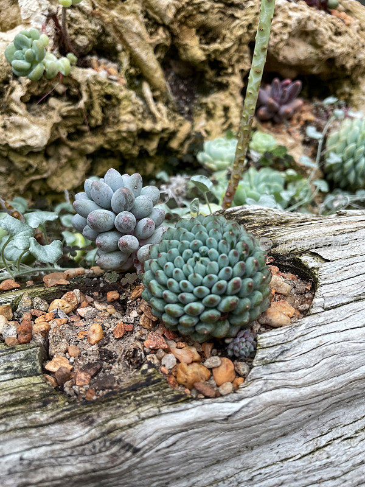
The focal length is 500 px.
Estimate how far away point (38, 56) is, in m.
0.426
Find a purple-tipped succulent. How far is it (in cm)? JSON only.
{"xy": [278, 100], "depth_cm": 61.8}
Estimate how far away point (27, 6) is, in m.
0.451
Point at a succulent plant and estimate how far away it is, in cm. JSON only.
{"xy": [207, 278], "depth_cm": 29.8}
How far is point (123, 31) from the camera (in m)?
0.486
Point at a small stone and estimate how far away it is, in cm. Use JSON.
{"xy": [191, 374], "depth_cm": 30.2}
